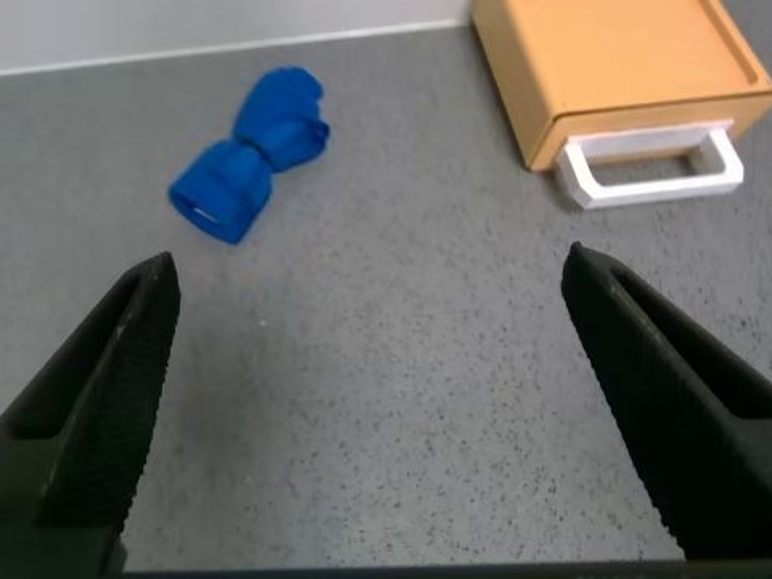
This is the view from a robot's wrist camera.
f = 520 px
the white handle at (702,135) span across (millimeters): 63
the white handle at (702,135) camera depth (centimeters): 45.3
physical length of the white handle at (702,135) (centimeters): 15.2
